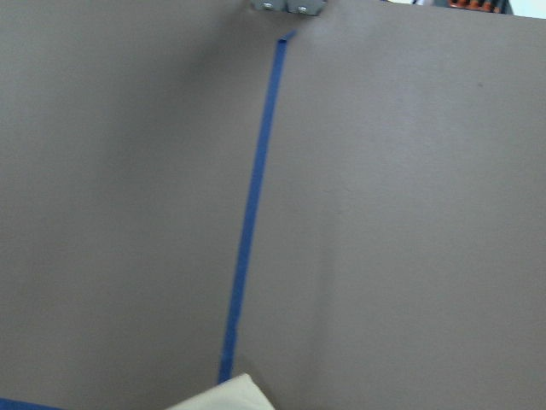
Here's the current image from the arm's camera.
> In three-dimensional space, how far apart are the point at [487, 286] and the point at [2, 382], in centimeters?
38.4
> In this picture, how far from the camera is the point at [502, 192], in centimeters?
33.2
> Can you tell how far the point at [446, 210] is from the camera, in centimeters?
32.8
